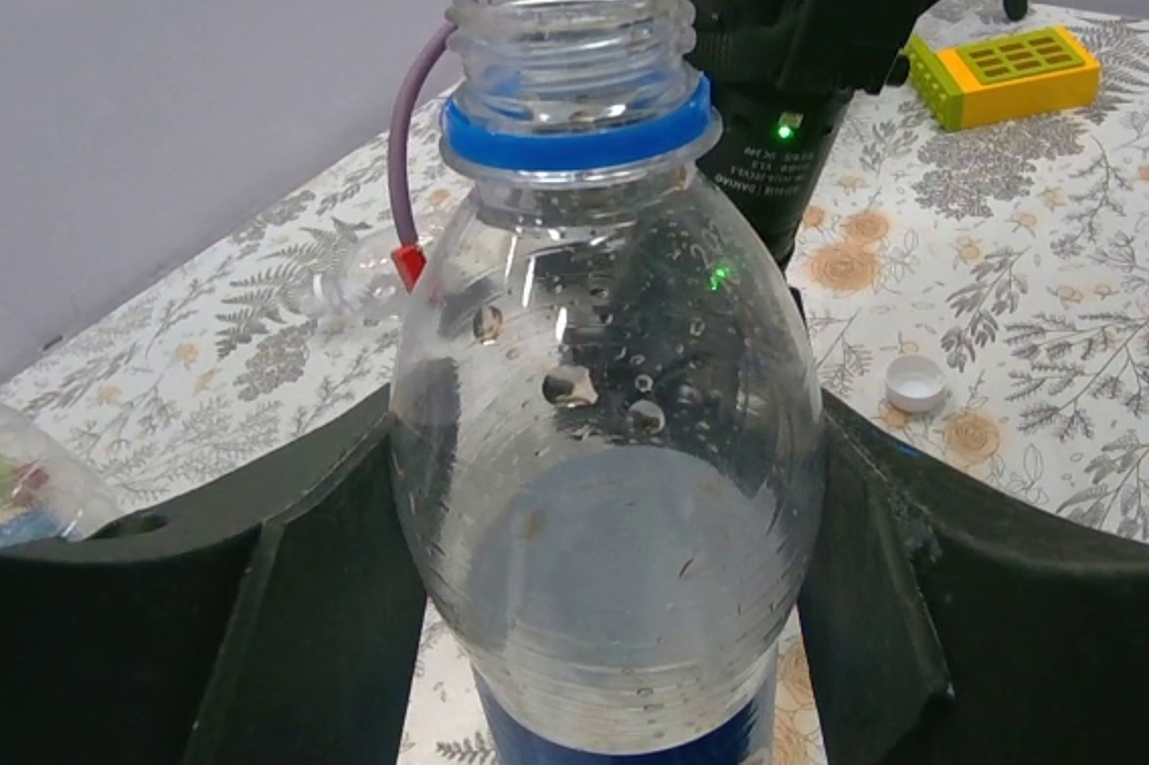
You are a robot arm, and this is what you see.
**If the photo were rotated 180 degrees, which side of the bottle at pixel <607, 399> would the white cap at pixel <913, 381> be on, right or left? Return JSON.**
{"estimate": "left"}

**To drag a cursor across this photo from the white cap at pixel <913, 381> to the bottle at pixel <607, 399>, which way would you move the mouse, left or right? Return JSON.**
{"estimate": "left"}

